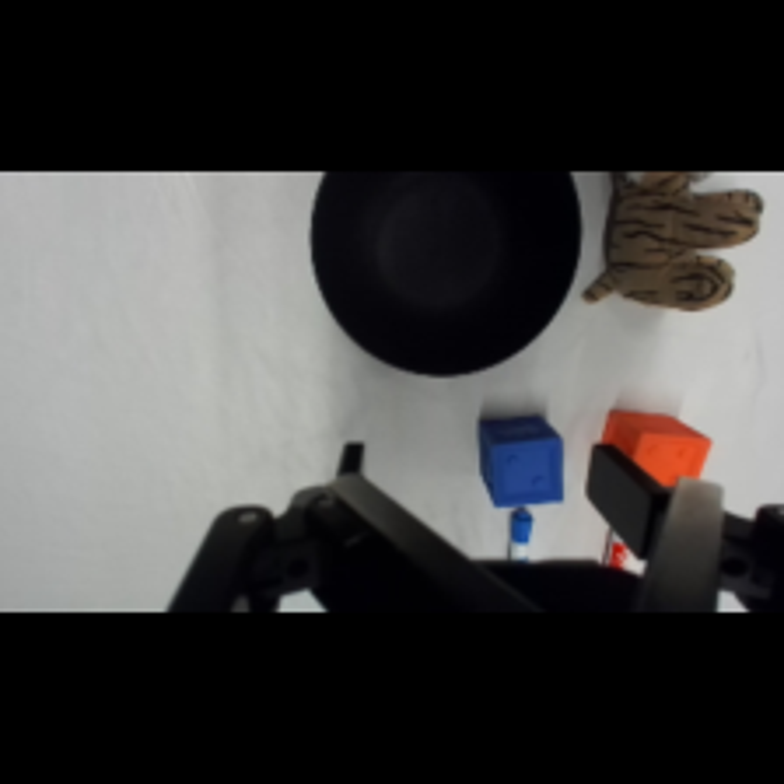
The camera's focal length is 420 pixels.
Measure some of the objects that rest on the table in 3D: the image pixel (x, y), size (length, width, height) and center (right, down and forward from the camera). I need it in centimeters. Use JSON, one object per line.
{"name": "striped plush tiger", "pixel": [659, 229], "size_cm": [9.0, 6.1, 8.1], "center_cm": [18.8, -10.6, 29.4]}
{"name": "blue cube", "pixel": [523, 456], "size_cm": [6.3, 6.0, 5.1], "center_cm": [10.4, 5.5, 35.6]}

